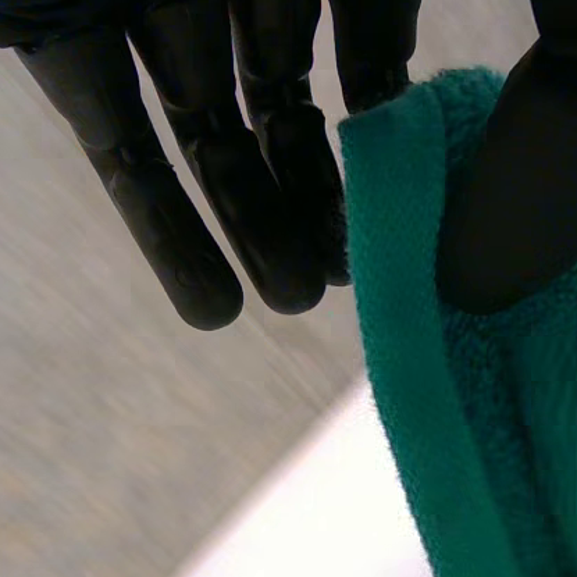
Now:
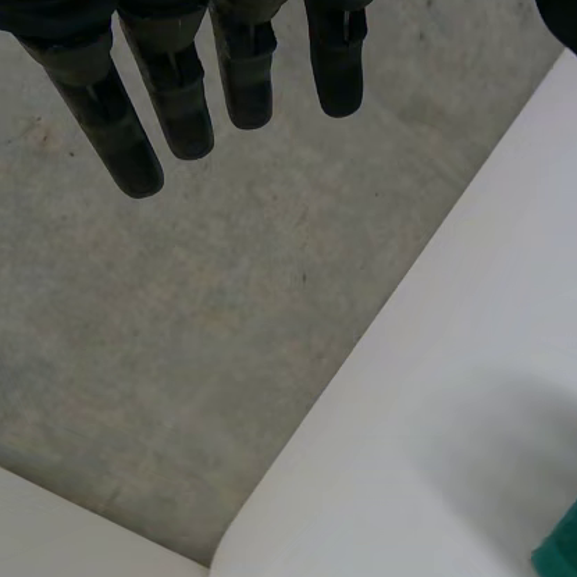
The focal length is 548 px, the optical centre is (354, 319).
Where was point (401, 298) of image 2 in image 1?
[239, 529]
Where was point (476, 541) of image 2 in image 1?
out of view
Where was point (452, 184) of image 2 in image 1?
[315, 408]
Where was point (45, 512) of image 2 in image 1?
out of view
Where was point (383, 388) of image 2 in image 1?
out of view
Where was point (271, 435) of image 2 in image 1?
out of view
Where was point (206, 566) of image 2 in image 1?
out of view
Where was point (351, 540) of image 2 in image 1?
out of view
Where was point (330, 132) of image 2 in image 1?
[196, 342]
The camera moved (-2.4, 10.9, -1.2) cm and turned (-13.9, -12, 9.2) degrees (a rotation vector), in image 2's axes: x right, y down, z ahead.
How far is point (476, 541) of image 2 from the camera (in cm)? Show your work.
In image 1: out of view, so can't triangulate
Depth ~ 30.5 cm
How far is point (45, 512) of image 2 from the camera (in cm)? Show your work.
In image 1: out of view, so can't triangulate
Depth ~ 56.4 cm
